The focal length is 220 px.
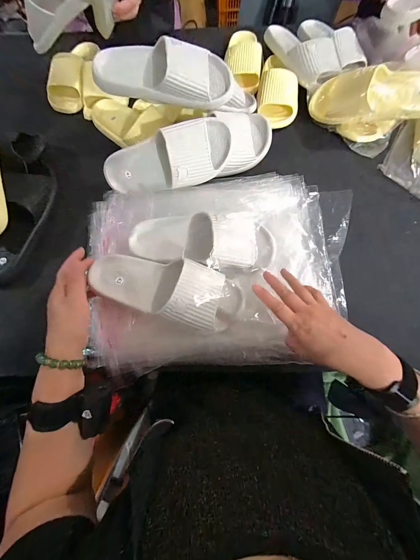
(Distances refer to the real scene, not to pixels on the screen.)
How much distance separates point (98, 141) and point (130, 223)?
31.7 cm

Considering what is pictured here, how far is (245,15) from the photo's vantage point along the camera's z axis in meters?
1.104

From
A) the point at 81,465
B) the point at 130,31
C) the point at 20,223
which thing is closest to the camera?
the point at 81,465

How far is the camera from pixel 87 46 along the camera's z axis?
2.101 ft

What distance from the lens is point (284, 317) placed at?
32.0 centimetres

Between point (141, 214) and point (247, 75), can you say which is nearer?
point (141, 214)

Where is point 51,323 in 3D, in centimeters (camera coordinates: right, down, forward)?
(-20.6, 5.7, 29.2)

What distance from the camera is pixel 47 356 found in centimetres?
27.9

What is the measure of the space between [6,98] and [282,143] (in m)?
0.730

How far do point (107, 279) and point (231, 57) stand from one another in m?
0.651

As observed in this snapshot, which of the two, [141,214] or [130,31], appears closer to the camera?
[141,214]

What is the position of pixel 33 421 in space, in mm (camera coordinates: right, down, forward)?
(-219, 175, 278)

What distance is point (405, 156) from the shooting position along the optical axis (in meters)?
0.478

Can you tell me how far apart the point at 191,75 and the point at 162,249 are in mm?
324

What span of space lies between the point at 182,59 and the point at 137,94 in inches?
4.16

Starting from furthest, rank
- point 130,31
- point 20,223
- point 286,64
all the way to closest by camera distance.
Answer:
point 130,31 → point 286,64 → point 20,223

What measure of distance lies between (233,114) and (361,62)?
443mm

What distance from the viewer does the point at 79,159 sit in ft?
1.787

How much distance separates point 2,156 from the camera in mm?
451

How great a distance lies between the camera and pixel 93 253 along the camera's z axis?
1.397 feet

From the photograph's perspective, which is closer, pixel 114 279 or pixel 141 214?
pixel 114 279

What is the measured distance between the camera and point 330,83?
510 mm

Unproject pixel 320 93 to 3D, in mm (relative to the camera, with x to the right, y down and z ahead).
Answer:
(259, -437, 526)
